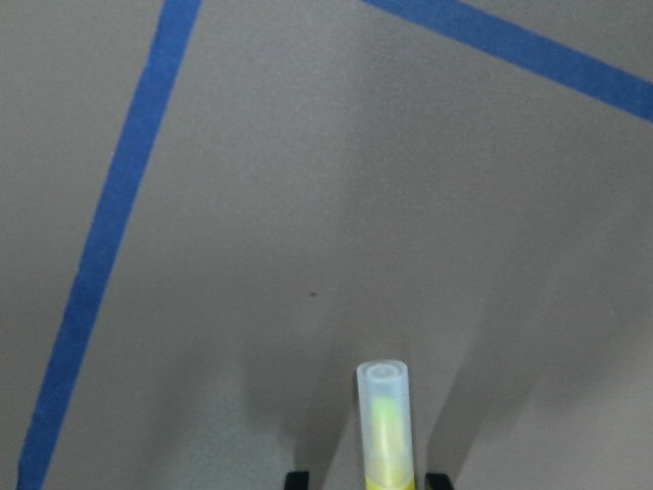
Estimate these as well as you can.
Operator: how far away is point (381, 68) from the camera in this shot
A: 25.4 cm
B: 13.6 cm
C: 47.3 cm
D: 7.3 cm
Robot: B
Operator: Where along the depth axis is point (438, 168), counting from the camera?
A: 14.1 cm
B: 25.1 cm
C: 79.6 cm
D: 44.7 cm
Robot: A
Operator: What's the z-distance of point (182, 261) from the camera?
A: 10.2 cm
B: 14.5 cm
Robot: B
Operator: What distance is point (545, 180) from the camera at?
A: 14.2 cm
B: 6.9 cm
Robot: A
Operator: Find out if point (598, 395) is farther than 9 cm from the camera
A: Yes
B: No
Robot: A
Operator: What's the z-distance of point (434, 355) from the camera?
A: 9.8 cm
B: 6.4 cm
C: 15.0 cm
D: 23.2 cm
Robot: C
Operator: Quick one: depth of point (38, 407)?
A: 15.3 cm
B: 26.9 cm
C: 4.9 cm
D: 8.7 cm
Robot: A
